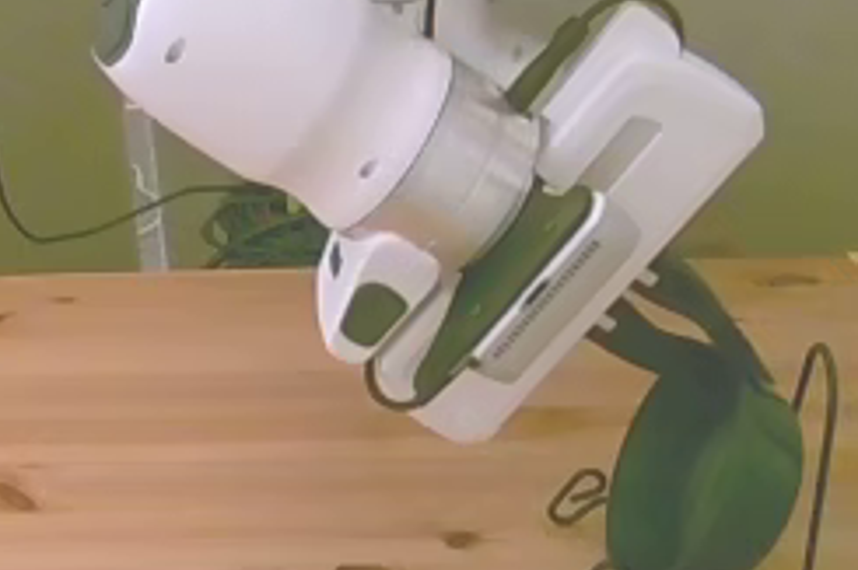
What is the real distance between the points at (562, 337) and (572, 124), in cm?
10.1
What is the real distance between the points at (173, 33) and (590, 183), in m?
0.185
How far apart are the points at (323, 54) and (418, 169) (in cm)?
5.8
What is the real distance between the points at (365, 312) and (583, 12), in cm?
14.8
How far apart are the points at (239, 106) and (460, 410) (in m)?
0.189
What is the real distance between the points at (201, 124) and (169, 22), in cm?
4.2
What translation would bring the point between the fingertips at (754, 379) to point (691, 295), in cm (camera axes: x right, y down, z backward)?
-4.1, -3.7, 4.1
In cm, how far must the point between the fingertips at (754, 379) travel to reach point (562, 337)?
10.8
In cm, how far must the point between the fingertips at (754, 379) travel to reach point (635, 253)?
10.9
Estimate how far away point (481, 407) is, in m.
0.626
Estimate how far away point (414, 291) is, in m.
0.570
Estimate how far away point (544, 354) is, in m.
0.612
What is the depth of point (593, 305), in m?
0.599
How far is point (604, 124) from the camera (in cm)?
55.1
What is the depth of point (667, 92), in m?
0.545
